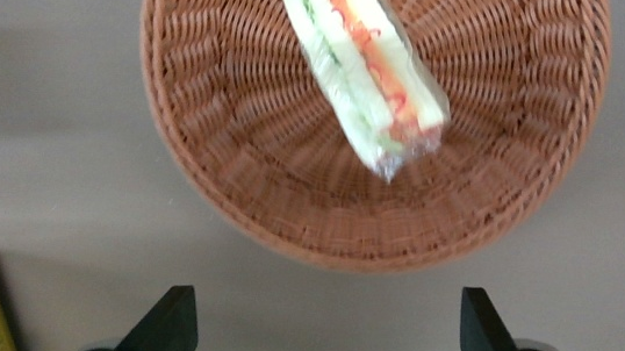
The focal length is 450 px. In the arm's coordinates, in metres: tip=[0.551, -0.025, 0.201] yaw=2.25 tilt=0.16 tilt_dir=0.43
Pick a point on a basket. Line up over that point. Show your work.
Basket: pixel (224, 155)
Spot straight below the gripper: (358, 134)
Offset right in the image ~ -0.097 m
Offset up in the image ~ -0.007 m
Image right, in the arm's axes = (cos(yaw), sin(yaw)) = (cos(2.25), sin(2.25)) = (-0.628, 0.778)
Image up, in the arm's axes = (-sin(yaw), cos(yaw)) = (-0.778, -0.628)
Move = offset right * image right + offset up * image up = -0.097 * (-0.628, 0.778) + (-0.007) * (-0.778, -0.628) = (0.066, -0.071) m
New position = tip + move = (0.551, -0.025) + (0.066, -0.071) = (0.617, -0.096) m
Distance to move = sqrt(0.066**2 + (-0.071)**2) = 0.097 m
Lined up to begin with (within 0.02 m)? 0.097 >= 0.02, so no
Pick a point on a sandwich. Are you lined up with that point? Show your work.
Sandwich: pixel (363, 62)
Spot straight below the gripper: (358, 134)
Offset right in the image ~ 0.007 m
Offset up in the image ~ 0.070 m
Image right, in the arm's axes = (cos(yaw), sin(yaw)) = (cos(2.25), sin(2.25)) = (-0.628, 0.778)
Image up, in the arm's axes = (-sin(yaw), cos(yaw)) = (-0.778, -0.628)
Move = offset right * image right + offset up * image up = 0.007 * (-0.628, 0.778) + 0.070 * (-0.778, -0.628) = (-0.059, -0.039) m
New position = tip + move = (0.551, -0.025) + (-0.059, -0.039) = (0.492, -0.064) m
Distance to move = sqrt((-0.059)**2 + (-0.039)**2) = 0.071 m
Lined up (within 0.02 m)? 0.071 >= 0.02, so no
